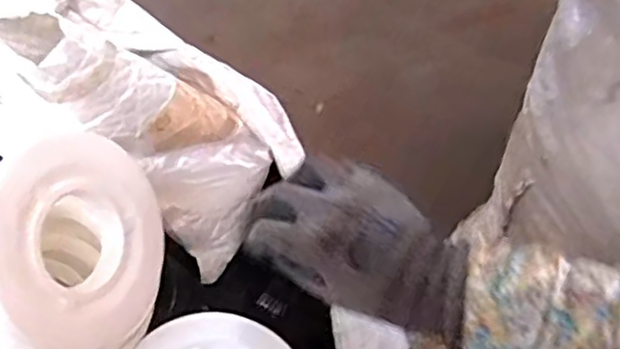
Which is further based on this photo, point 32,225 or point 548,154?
point 548,154

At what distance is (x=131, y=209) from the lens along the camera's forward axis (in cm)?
43.4

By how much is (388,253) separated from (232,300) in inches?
6.49

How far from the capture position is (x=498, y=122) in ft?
4.96

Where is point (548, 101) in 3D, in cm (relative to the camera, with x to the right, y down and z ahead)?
(24.1, -7.3, 70.6)

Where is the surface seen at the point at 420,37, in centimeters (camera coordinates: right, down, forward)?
(24.4, -30.5, 154.1)

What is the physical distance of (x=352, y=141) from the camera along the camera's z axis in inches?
61.36

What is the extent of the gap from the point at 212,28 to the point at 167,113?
1202mm

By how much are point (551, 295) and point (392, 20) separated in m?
1.34

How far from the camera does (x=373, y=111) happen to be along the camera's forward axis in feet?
5.17

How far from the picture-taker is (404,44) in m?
1.53

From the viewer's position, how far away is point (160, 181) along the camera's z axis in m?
0.51

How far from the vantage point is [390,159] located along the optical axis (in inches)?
62.86

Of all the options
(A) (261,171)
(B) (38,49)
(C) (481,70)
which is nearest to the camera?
(B) (38,49)

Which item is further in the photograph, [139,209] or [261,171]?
[261,171]

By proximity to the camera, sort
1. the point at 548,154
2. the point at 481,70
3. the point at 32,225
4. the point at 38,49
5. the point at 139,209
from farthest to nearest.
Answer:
the point at 481,70, the point at 548,154, the point at 38,49, the point at 139,209, the point at 32,225

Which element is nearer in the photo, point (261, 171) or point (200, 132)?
point (200, 132)

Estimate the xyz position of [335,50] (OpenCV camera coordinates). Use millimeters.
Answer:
(57, -282, 1572)

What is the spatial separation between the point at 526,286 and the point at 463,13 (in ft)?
4.27

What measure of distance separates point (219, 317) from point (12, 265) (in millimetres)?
151

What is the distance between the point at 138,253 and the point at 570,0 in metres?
0.52

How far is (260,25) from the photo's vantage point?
1.65 metres

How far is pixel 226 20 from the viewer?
1624mm
